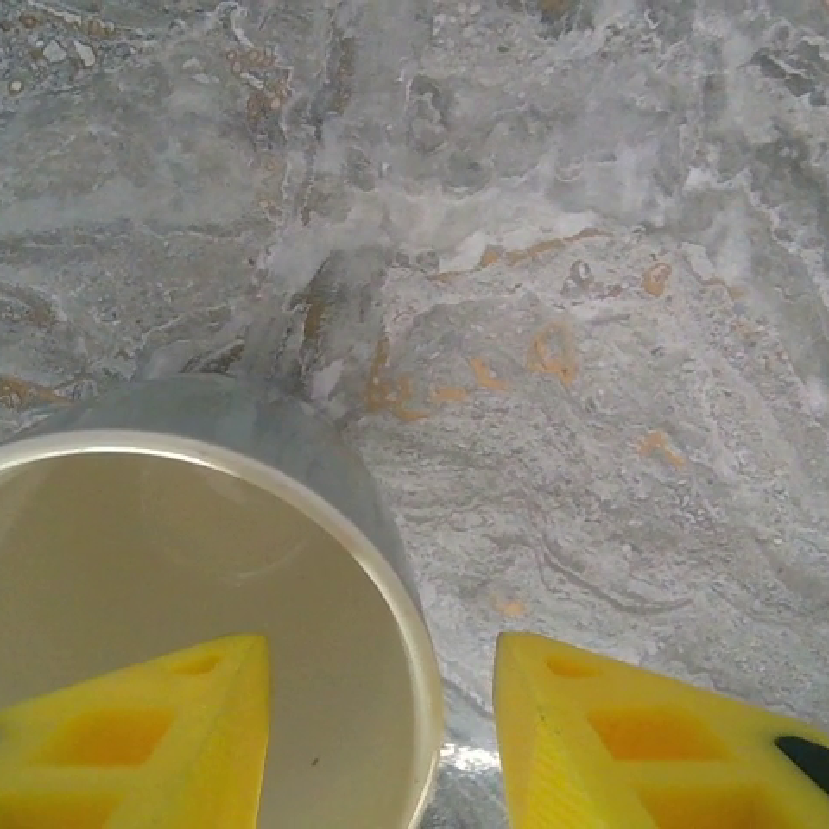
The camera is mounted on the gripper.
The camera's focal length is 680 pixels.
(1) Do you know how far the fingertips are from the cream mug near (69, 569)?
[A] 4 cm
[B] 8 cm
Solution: [B]
